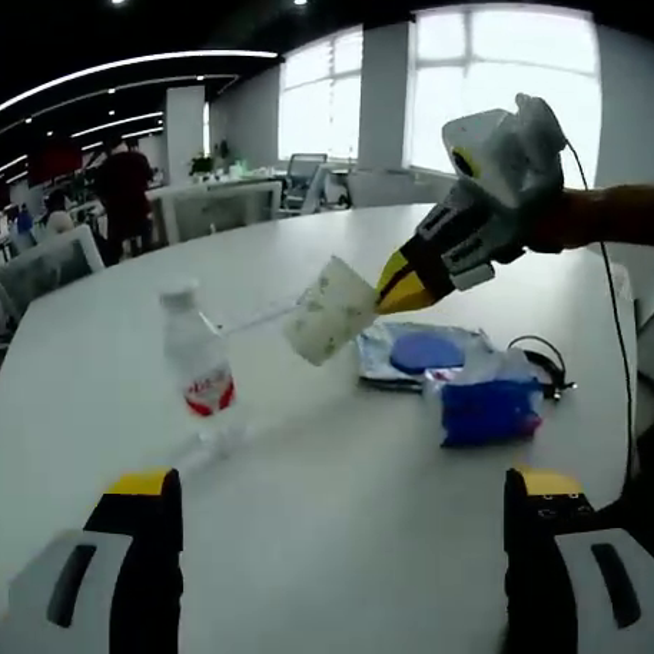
> Getting the paper cup to the bottle means moving it which way on screen, right or left?
left
> Does the paper cup have a width smaller than 3.9 centimeters? Answer yes or no.
no
